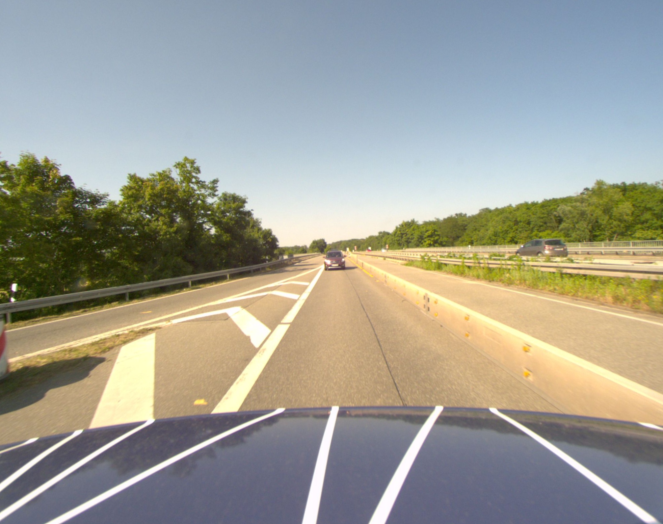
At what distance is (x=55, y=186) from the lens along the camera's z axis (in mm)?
16229

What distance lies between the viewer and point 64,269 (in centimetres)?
1583

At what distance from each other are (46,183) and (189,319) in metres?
15.5

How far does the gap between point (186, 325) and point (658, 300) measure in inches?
442

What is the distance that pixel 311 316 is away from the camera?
794 centimetres

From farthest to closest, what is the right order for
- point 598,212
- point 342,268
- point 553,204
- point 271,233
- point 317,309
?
point 553,204
point 598,212
point 271,233
point 342,268
point 317,309

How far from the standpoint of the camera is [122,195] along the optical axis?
19404 mm

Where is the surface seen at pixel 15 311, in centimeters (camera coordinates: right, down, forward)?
(-1013, 158, 1007)

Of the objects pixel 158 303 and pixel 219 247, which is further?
pixel 219 247

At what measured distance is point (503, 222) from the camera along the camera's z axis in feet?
243

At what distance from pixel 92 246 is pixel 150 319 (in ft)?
46.9

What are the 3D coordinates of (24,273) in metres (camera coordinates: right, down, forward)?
(-14.37, 0.55, 14.65)

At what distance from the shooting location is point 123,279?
1724 centimetres

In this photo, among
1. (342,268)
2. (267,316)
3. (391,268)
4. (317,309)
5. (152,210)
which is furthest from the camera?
(342,268)

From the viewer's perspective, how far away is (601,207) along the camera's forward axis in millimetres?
52163

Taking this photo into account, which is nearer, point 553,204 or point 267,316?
point 267,316

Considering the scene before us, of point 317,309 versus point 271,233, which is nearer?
point 317,309

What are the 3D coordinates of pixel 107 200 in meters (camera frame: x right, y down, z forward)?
(-12.98, -3.60, 17.91)

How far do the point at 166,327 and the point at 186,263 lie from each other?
14030mm

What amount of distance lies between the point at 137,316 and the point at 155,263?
46.3 ft

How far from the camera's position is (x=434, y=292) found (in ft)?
38.6

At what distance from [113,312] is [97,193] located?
31.2 feet

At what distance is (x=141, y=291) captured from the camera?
565 inches
